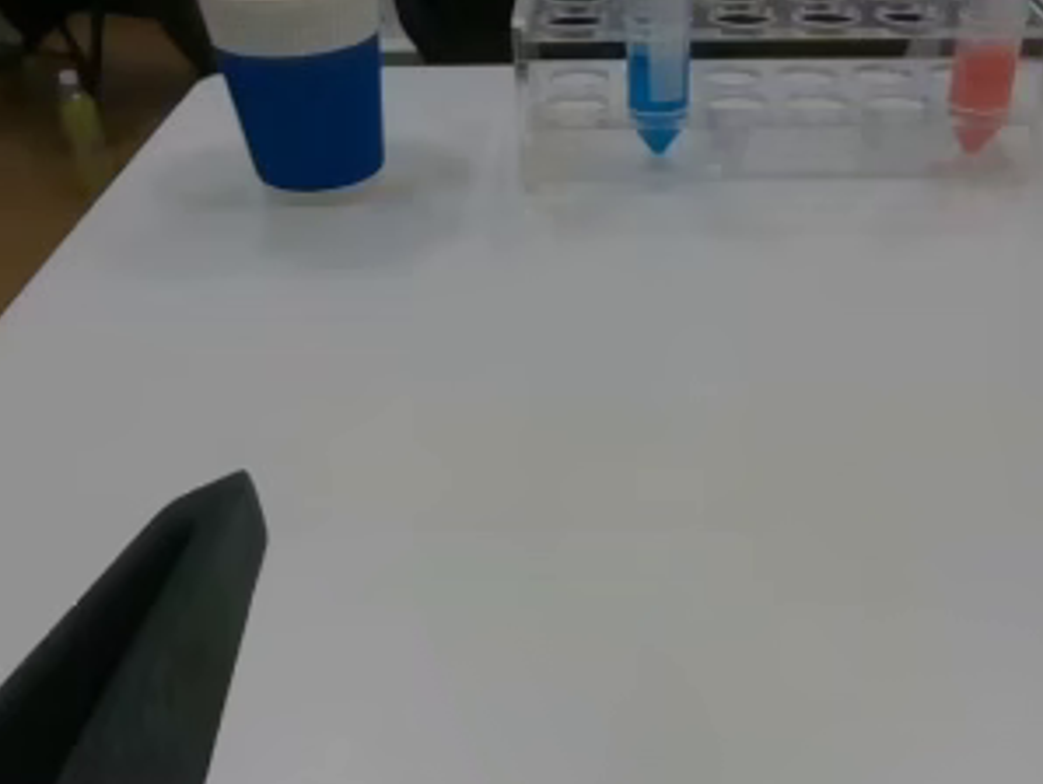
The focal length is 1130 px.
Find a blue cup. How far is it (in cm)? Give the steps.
Position in the image: (292, 1)
Edges: (225, 76), (379, 64)
Apparent size = √((379 − 225)² + (76 − 64)²) = 154 px
Real size ≈ 6.3 cm
Depth = focal length × real size / apparent size = 1130 × 6.3 / 154 = 46.2 cm
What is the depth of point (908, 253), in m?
0.467
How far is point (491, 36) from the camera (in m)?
1.232
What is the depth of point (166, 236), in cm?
48.5
